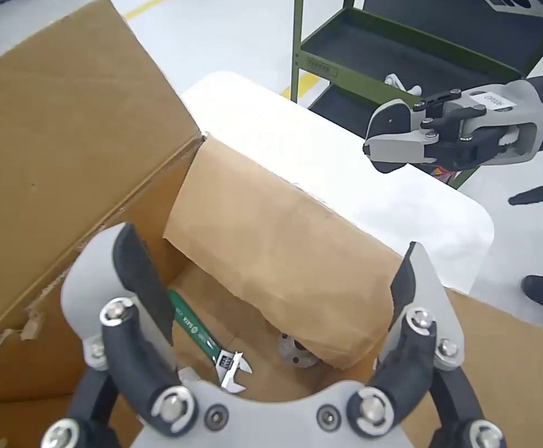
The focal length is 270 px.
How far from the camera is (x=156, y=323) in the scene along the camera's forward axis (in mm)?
89

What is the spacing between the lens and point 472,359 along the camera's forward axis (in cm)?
15.6

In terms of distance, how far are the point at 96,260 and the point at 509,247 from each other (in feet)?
4.50

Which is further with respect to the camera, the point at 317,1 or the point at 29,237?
the point at 317,1

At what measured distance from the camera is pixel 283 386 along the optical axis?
0.967 feet

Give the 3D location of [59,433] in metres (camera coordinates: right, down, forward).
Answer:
(-0.054, 0.053, 0.061)

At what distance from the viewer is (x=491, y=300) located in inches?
35.92

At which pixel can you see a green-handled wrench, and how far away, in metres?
[207, 347], 0.309 metres

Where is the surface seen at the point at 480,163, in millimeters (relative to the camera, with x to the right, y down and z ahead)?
(152, -45, 185)

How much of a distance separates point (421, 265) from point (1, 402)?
0.33 metres

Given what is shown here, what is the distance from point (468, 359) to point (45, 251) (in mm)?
301

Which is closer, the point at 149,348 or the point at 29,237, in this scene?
the point at 149,348

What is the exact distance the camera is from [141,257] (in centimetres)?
10.1

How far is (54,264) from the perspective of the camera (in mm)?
195

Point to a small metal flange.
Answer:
[295, 350]

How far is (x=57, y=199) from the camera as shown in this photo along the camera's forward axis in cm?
18.5

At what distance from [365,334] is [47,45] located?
0.974 feet

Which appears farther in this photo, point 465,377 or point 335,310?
point 335,310

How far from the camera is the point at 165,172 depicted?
0.778ft
